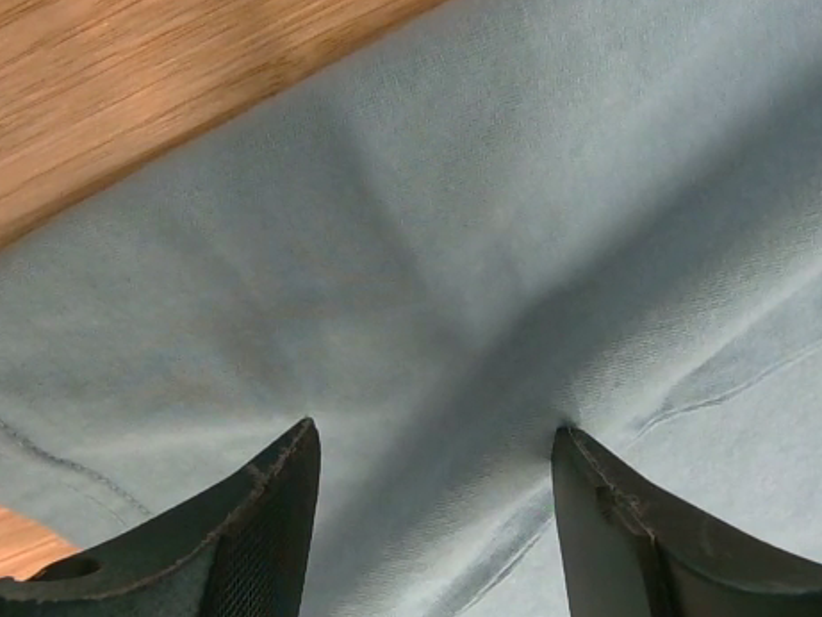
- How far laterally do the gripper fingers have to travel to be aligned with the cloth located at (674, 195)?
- 5.0 centimeters right
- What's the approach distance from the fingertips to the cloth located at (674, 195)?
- approximately 3.8 centimeters
